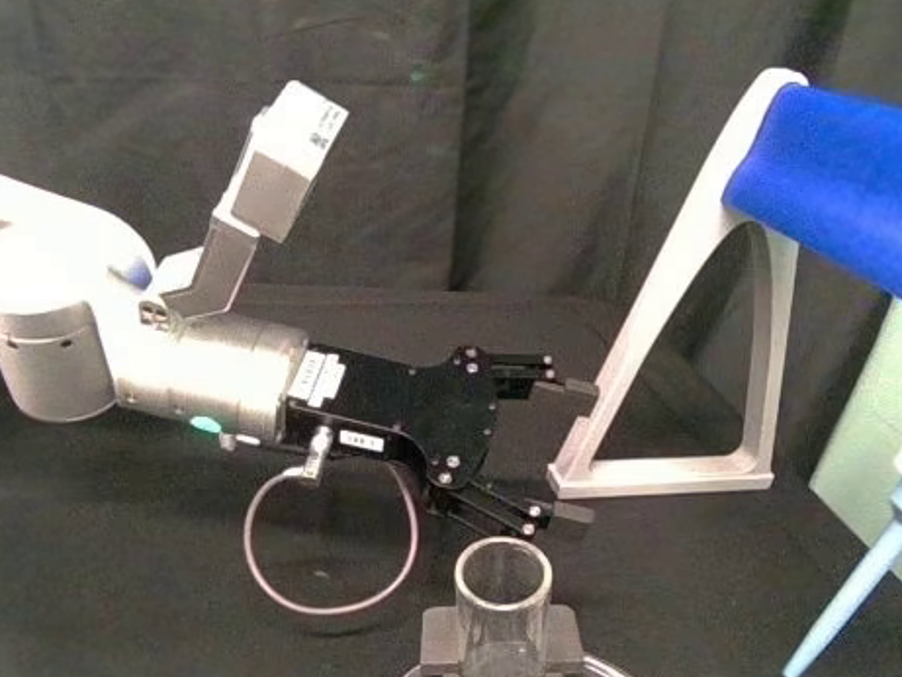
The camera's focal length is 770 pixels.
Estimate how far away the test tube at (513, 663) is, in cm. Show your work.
Real size: about 1.5 cm
Opposite edges: (460, 663), (544, 663)
Size in pixels = 544 - 460 = 84 px
Depth = focal length * real size / size in pixels = 770 * 1.5 / 84 = 13.8 cm
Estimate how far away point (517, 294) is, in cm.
84.8
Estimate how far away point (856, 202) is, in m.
0.35
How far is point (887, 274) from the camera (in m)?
0.33
